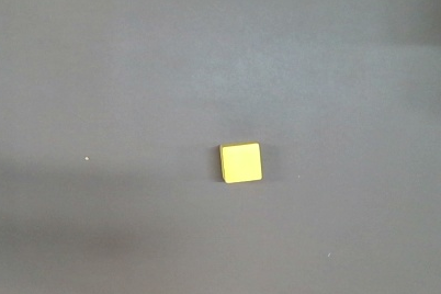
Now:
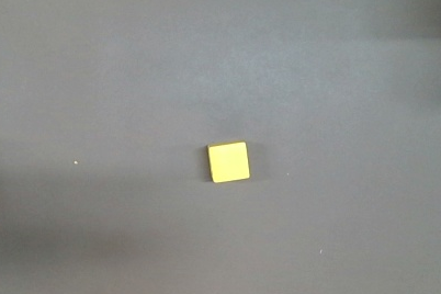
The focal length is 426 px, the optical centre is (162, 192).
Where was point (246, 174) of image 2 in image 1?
[258, 176]
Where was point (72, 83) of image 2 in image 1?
[86, 79]
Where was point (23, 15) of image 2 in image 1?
[39, 9]
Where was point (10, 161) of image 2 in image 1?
[20, 155]
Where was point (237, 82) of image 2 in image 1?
[252, 83]
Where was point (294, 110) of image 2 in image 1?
[308, 112]
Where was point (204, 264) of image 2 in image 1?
[212, 265]
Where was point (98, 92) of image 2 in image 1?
[111, 88]
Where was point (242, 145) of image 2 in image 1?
[256, 146]
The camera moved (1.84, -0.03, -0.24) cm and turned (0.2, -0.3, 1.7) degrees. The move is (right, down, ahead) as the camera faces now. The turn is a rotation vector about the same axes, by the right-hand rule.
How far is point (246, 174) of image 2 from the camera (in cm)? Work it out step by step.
Same point in image 1: (258, 176)
Lens distortion: small
Corrected for the turn = (258, 176) rotated by (-0.2, 0.3, -1.7) degrees = (260, 175)
Shift in x = 260 - 246 = 14 px
Pixels from centre = 260 - 162 = 98 px
Depth = (focal length * move right - pixels from centre * move ahead) / shift = (426 * 1.84 - 98 * (-0.24)) / 14 = (783.84 - (-23.52)) / 14 = 807.36 / 14 = 57.7 cm
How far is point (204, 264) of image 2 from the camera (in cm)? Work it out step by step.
Same point in image 1: (212, 265)
Lens distortion: small
Corrected for the turn = (212, 265) rotated by (-0.2, 0.3, -1.7) degrees = (216, 265)
Shift in x = 216 - 204 = 12 px
Pixels from centre = 216 - 162 = 54 px
Depth = (focal length * move right - pixels from centre * move ahead) / shift = (426 * 1.84 - 54 * (-0.24)) / 12 = (783.84 - (-12.96)) / 12 = 796.8 / 12 = 66.4 cm
